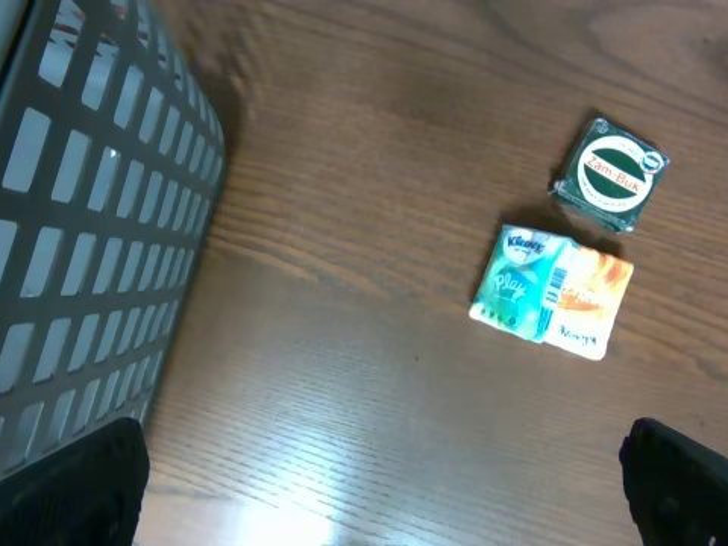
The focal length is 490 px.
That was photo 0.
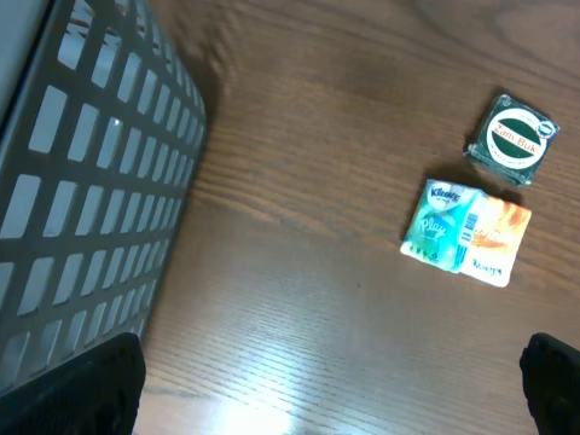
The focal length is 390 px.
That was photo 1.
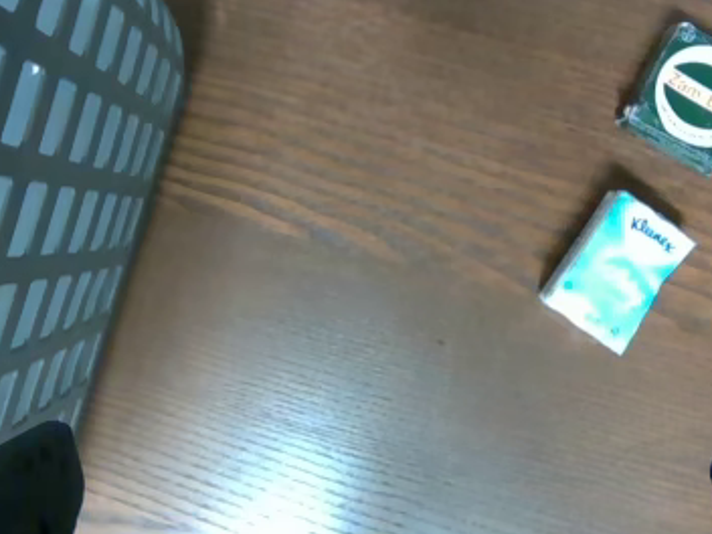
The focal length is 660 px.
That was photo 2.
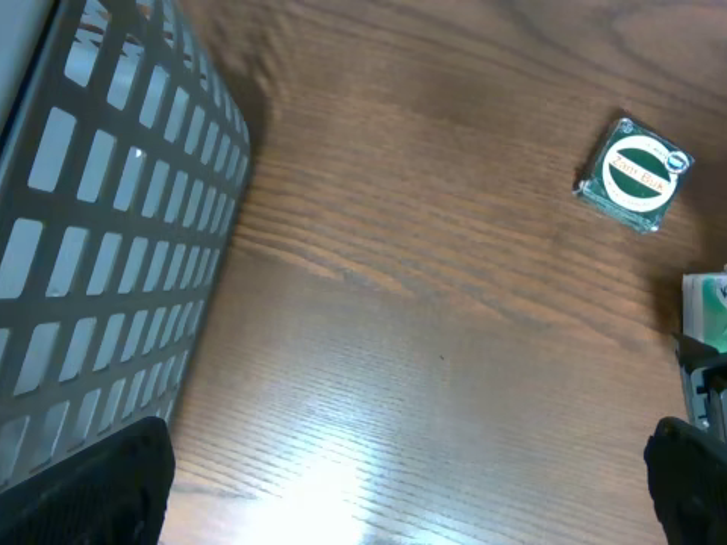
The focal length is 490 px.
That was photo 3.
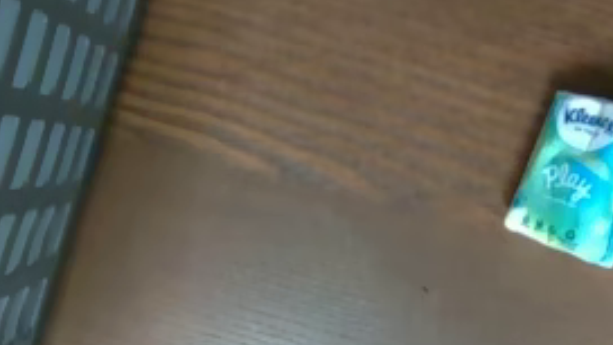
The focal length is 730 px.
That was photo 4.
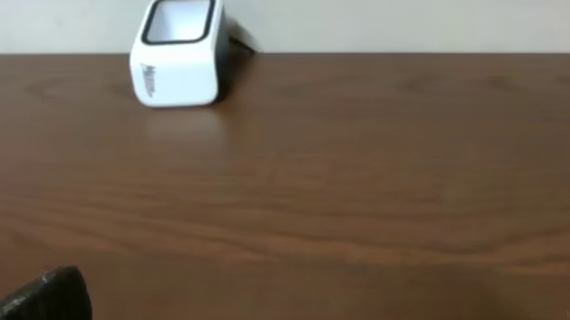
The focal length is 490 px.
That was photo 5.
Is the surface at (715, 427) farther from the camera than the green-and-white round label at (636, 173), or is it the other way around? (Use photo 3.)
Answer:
green-and-white round label at (636, 173)
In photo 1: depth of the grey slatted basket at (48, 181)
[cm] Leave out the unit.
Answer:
17.9
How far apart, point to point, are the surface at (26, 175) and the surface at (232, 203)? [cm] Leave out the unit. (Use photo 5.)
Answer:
19.9
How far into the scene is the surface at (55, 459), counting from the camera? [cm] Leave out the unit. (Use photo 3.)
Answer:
22.0
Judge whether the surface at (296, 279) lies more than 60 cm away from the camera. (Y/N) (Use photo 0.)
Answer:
N
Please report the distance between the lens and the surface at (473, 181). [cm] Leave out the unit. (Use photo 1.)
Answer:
36.5
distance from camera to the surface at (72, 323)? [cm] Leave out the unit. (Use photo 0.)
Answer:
22.0
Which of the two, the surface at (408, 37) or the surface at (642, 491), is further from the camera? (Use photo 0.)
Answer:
surface at (408, 37)
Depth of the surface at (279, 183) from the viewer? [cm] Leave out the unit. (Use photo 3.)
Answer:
39.5
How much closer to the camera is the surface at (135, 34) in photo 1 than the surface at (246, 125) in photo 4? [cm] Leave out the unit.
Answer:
17.5
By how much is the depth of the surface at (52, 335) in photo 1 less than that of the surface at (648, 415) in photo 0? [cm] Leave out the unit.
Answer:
15.0
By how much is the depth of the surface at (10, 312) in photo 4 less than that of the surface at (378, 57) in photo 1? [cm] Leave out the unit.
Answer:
5.2
